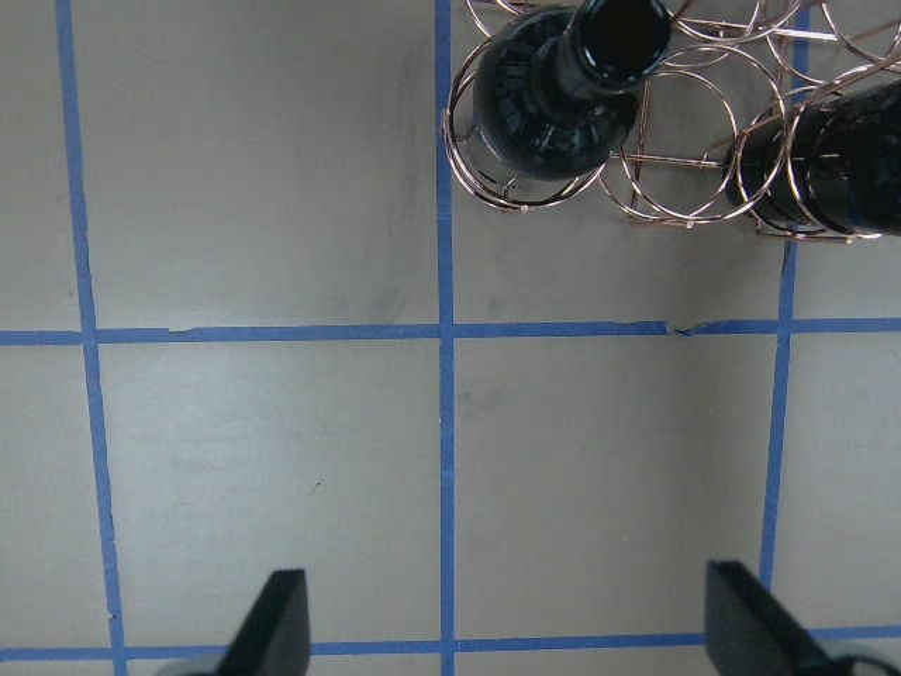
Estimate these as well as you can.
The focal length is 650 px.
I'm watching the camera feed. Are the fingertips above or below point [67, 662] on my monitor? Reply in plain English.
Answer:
The fingertips appear above point [67, 662] in the photo.
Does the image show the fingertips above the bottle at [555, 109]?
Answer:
No.
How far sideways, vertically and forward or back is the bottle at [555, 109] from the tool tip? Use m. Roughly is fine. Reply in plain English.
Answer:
For the tool tip to get to the bottle at [555, 109], move it 0.03 metres to the right, 0.14 metres up and 0.10 metres forward.
